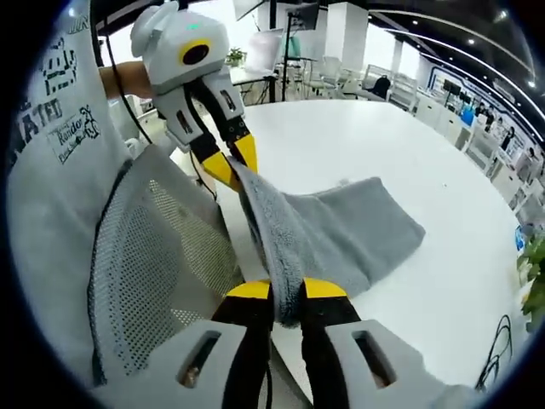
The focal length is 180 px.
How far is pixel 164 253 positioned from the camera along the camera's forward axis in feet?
0.555

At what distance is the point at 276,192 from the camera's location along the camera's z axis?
0.157 m

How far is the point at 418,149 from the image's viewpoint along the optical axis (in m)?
0.521

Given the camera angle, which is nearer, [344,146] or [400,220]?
[400,220]

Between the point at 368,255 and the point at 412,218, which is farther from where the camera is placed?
the point at 412,218

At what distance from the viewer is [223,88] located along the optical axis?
0.153m

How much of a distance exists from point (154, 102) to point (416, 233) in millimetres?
414

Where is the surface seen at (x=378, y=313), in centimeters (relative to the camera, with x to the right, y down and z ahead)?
(13.6, 16.0, 19.1)

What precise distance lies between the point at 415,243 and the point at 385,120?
66.8 cm

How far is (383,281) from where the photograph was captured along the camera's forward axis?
0.732 feet

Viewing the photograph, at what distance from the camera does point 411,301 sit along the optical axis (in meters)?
0.194

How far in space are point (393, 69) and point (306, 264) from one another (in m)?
6.326

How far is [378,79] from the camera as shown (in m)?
2.031

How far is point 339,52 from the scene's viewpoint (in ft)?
9.905

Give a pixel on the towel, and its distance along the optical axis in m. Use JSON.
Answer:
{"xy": [341, 231], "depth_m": 0.262}

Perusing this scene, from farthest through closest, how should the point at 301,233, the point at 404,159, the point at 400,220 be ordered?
the point at 404,159 → the point at 400,220 → the point at 301,233

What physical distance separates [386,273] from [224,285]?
0.239m

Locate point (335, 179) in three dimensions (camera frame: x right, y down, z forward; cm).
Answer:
(11.3, -4.3, 37.5)
